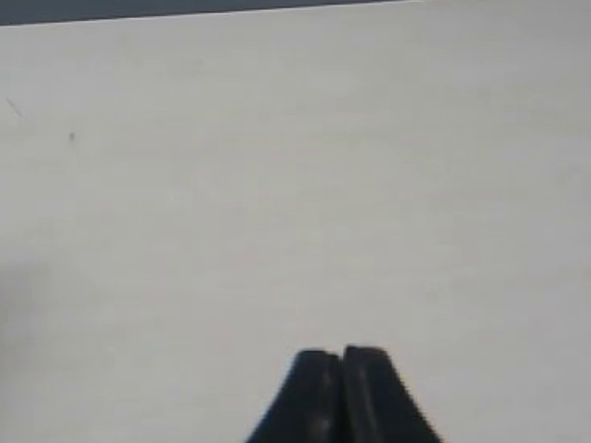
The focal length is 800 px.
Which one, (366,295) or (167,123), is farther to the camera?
(167,123)

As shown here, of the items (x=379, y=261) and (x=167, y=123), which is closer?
(x=379, y=261)

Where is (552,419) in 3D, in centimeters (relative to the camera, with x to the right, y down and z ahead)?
(10.5, 8.1, 32.4)

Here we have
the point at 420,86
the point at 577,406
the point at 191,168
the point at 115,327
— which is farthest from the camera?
the point at 420,86

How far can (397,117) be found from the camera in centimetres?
51.0

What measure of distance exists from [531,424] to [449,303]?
7.4 centimetres

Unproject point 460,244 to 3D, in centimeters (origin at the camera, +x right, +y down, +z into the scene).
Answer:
(8.6, 1.2, 41.1)

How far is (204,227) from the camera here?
16.92 inches

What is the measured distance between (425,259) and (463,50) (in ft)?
0.773

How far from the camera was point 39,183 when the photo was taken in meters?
0.467

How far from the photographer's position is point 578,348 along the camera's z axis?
35.3cm

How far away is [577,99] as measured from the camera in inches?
20.52

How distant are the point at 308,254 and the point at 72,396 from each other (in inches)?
5.15

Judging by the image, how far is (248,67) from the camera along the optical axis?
571 mm

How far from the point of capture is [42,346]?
0.369 metres

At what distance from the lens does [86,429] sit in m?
0.333

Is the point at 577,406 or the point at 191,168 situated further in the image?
the point at 191,168

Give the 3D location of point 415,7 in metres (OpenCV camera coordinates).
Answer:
(0.098, -0.175, 0.642)

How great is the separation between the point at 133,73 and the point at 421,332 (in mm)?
308

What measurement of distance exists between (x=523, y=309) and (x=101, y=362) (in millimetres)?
194

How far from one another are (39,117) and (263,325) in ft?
0.794

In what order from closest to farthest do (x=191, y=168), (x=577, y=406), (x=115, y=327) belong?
(x=577, y=406) → (x=115, y=327) → (x=191, y=168)

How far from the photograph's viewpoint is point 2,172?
47.7 cm
